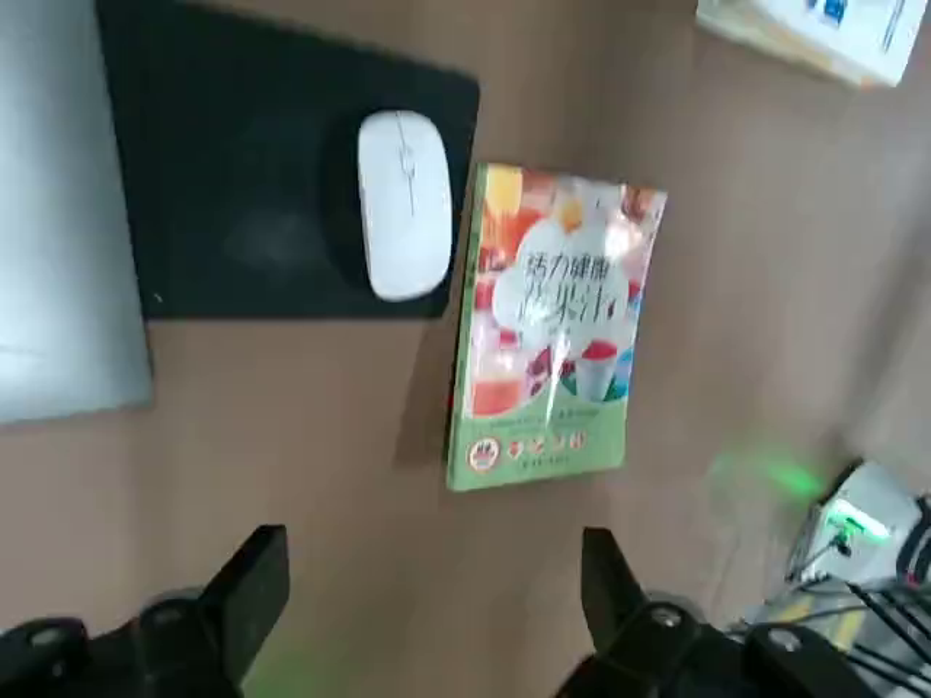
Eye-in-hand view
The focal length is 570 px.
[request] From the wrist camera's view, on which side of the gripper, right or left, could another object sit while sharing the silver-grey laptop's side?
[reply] left
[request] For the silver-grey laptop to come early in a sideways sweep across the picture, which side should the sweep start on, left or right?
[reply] left
